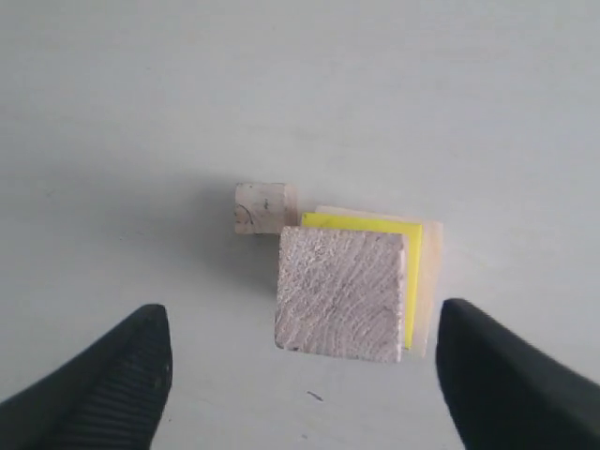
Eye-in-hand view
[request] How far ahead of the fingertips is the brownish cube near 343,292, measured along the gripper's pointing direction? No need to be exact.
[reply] 5 cm from the fingertips.
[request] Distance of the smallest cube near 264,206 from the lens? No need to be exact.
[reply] Maybe 35 cm.
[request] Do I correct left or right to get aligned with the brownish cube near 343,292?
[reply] Pretty sure it's right.
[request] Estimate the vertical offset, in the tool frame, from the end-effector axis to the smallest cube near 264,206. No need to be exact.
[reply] Move 5 cm down.
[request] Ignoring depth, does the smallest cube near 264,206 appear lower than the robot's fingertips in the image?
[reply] No.
